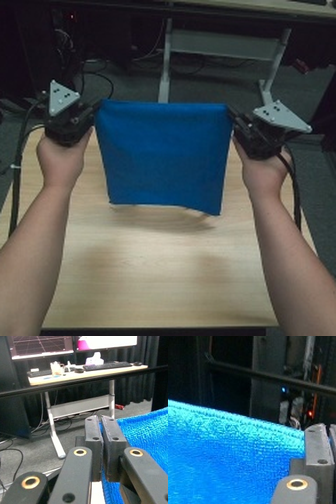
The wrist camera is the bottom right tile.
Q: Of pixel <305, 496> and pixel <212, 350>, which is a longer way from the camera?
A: Pixel <212, 350>
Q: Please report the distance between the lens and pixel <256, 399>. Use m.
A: 1.67 meters
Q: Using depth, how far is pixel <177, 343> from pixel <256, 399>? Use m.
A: 0.54 meters
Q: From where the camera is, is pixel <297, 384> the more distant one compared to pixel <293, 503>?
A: Yes
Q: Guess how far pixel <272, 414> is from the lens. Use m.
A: 1.61 meters
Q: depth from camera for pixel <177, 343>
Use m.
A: 1.45 meters
